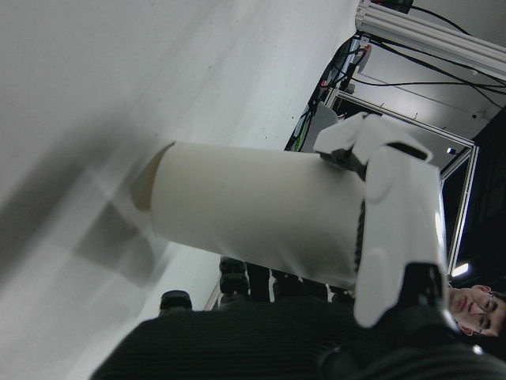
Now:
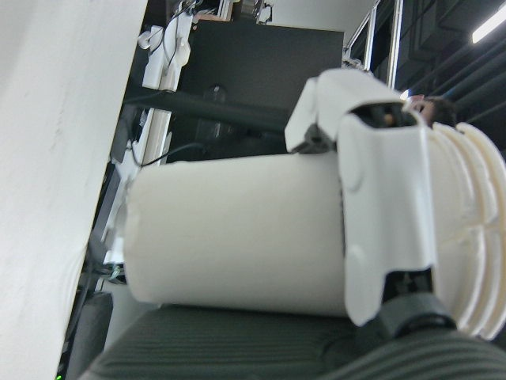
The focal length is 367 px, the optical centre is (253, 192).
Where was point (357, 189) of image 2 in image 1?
moved
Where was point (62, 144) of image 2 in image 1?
hidden
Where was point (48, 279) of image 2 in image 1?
out of view
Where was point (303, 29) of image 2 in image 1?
hidden
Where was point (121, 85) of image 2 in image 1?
hidden
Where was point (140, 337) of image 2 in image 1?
on the gripper
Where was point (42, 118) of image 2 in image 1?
hidden
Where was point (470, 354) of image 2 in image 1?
on the gripper
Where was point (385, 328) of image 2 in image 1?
on the gripper
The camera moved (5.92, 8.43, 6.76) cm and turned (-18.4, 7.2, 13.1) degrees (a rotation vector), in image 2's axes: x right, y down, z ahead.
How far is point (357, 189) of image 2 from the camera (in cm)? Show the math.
Match in image 1: it moved, so can't triangulate
Depth by eye ≈ 8.7 cm
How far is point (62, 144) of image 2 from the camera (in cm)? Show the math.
Match in image 1: hidden, so can't triangulate
Depth by eye ≈ 32.8 cm
